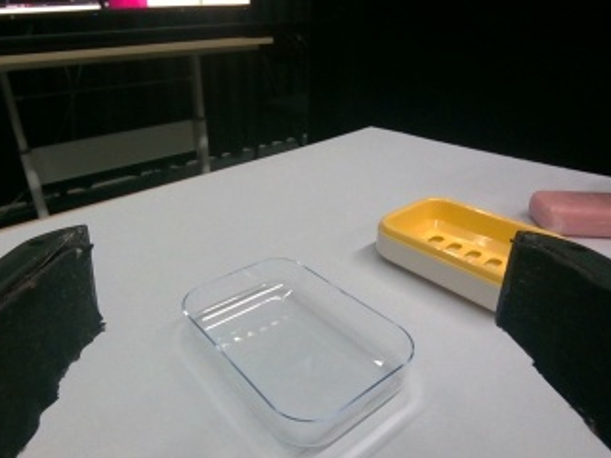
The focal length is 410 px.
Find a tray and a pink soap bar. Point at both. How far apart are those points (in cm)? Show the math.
Tray: at (316, 355), depth ≈ 26.6 cm
Pink soap bar: at (577, 214), depth ≈ 37.7 cm
Difference in the image plane ≈ 27.4 cm
Depth difference = 37.7 - 26.6 = 11.1 cm
Distance = √(difference in the image plane² + depth difference²) = √(27.4² + 11.1²) = 29.6 cm
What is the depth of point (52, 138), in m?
2.072
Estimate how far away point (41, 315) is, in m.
0.073
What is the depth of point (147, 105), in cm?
227.6
